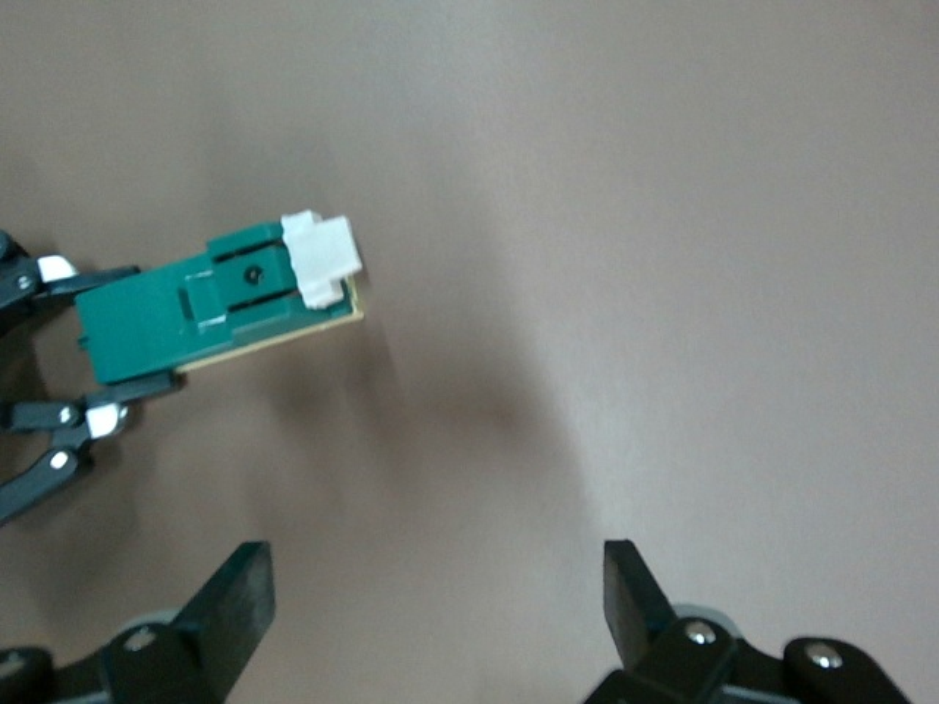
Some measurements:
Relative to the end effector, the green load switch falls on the left.
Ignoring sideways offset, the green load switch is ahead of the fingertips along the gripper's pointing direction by 9.1 centimetres.
